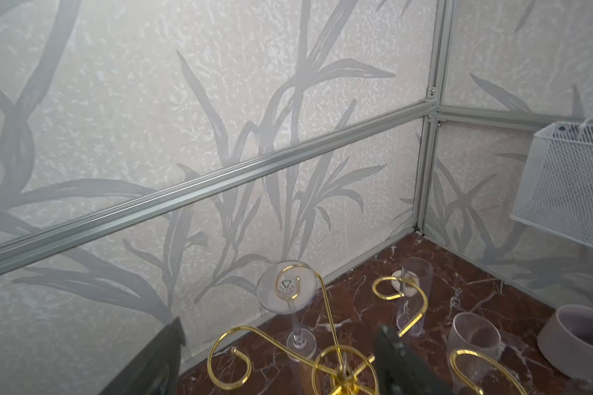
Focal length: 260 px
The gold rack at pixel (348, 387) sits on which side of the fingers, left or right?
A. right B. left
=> A. right
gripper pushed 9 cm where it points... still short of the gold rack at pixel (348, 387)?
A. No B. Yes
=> A. No
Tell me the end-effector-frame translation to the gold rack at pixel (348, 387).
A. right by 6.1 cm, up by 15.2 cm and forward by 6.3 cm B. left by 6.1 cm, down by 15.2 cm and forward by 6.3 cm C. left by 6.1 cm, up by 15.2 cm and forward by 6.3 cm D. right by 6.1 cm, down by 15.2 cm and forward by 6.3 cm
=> D. right by 6.1 cm, down by 15.2 cm and forward by 6.3 cm
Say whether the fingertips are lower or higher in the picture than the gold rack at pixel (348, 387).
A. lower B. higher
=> B. higher
